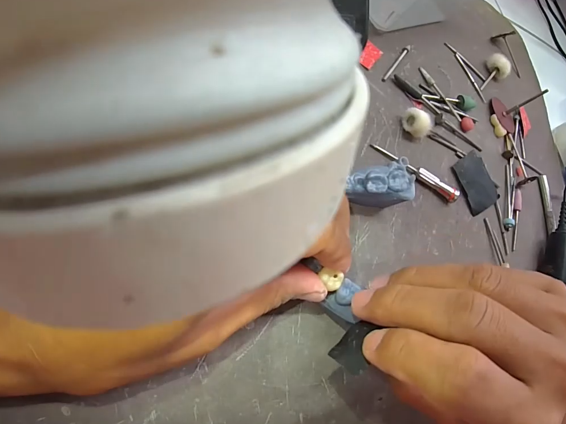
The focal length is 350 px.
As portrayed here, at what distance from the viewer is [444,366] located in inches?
3.36

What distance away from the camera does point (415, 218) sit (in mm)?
185

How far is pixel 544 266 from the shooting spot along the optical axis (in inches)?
8.00

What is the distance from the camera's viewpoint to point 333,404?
15.6 centimetres

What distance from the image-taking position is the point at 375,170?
0.159 m

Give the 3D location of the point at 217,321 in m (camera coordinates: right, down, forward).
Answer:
(-0.022, 0.037, 0.113)

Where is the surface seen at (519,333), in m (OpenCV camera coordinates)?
(0.077, 0.036, 0.089)

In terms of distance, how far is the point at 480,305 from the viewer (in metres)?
0.095

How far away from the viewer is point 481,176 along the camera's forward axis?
20.2 centimetres

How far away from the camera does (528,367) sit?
0.085 metres

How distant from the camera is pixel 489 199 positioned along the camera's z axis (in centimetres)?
20.1
